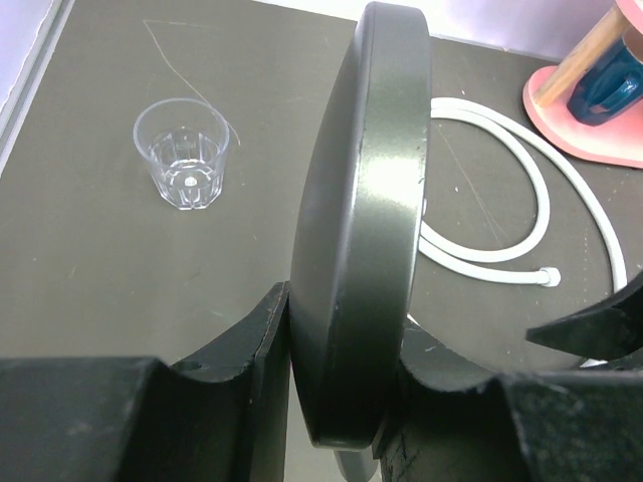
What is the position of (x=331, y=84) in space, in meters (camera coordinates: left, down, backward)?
(-0.006, -0.220, -0.548)

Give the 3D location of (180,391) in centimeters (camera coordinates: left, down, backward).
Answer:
(1.6, 1.6, -4.2)

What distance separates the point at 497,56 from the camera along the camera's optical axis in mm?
660

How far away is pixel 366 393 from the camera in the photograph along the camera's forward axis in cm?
8.5

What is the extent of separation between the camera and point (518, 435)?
34 millimetres

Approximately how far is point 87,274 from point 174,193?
0.112 meters

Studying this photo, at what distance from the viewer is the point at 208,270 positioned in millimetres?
400

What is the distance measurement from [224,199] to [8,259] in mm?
209

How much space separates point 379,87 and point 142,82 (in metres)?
0.495

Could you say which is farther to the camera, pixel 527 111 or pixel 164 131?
pixel 527 111

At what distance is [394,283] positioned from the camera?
0.256 feet

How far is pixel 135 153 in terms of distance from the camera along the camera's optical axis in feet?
1.440

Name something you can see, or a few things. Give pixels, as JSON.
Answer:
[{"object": "small clear plastic cup", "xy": [183, 153]}]

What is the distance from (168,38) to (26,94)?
18.5cm

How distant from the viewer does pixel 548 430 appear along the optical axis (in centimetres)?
3.4

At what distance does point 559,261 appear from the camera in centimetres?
49.9

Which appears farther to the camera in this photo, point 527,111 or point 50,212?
point 527,111

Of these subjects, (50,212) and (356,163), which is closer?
(356,163)
